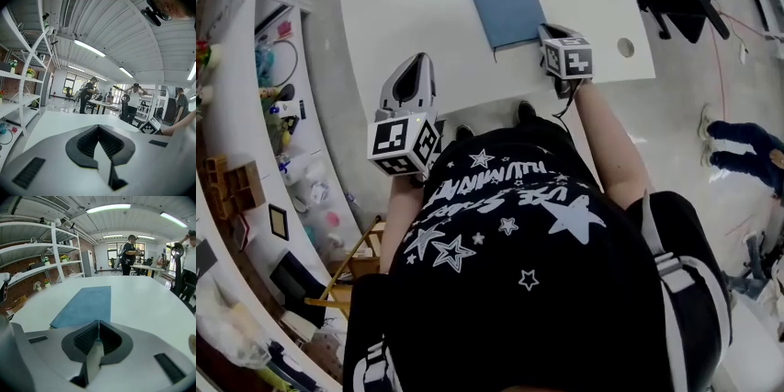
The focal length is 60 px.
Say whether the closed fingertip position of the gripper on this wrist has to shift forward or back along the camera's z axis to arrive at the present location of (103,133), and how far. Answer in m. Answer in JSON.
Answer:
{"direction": "back", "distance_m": 0.022}

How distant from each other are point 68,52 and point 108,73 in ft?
9.932

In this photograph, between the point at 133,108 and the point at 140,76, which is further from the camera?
the point at 140,76

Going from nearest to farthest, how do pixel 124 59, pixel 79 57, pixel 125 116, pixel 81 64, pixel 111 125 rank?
pixel 111 125 < pixel 125 116 < pixel 124 59 < pixel 79 57 < pixel 81 64

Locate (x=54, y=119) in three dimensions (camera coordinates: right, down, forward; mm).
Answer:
(-311, 155, 343)

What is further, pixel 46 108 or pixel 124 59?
pixel 124 59

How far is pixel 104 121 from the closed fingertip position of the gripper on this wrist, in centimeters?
47.5

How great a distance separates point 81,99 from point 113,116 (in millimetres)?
1506

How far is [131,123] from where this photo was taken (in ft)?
5.281

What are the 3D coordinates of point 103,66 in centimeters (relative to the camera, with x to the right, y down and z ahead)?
(32.9, -198.0, 333.1)

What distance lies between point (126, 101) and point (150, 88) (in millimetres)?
4915

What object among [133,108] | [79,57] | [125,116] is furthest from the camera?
[79,57]

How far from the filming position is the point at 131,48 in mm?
1491

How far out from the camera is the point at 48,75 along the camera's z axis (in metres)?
1.823

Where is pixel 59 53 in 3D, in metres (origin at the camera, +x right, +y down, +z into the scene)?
(-2.273, -2.599, 2.477)

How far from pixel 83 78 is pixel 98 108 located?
3.374 meters

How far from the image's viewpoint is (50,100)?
2987 mm

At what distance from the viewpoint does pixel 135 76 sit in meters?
3.392

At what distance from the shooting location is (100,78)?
14.243 ft

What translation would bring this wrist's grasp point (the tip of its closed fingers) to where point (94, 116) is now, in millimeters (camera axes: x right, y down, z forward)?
(-46, 153, 519)

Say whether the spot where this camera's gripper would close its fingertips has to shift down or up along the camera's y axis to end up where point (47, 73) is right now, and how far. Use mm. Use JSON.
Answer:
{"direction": "up", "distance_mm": 1058}

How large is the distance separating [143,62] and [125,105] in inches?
94.27

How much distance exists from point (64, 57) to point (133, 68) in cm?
412.0

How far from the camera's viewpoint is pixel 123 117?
3.682 feet

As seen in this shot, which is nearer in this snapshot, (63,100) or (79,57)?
(79,57)

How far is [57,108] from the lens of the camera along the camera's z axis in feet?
7.285

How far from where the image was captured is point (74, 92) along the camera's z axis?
4.585m
